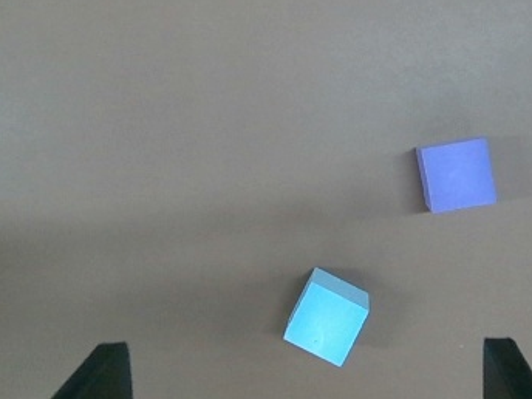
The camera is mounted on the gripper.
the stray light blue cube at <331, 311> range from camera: 545 millimetres
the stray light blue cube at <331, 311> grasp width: 62 millimetres
